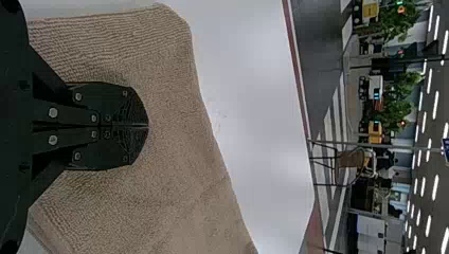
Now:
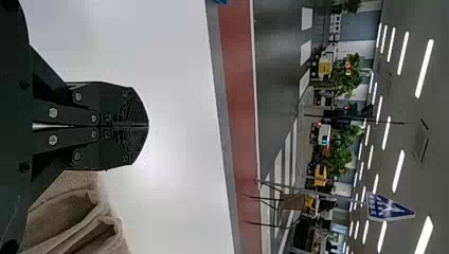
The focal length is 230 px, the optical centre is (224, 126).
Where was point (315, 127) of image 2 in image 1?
[363, 81]
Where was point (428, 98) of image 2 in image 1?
out of view
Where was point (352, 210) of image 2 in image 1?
[415, 166]
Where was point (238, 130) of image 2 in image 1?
hidden
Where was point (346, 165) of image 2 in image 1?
[405, 118]
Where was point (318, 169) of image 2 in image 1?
[371, 126]
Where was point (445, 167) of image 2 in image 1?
out of view
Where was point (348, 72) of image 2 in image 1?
[401, 9]
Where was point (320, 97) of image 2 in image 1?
[367, 46]
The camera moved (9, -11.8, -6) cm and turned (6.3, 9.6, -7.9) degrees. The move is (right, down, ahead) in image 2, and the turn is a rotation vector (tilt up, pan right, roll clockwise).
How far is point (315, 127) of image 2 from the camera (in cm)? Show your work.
Same point in image 1: (363, 81)
Lens distortion: small
With the camera's turn undone = (363, 81) rotated by (-6.3, -9.6, 7.9) degrees = (316, 124)
Parallax in y = 124 − 127 = -3 px, too small to triangulate
Depth ≈ 905.5 cm
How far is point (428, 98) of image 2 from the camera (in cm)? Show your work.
Same point in image 1: out of view, so can't triangulate
Depth ≈ 468.9 cm
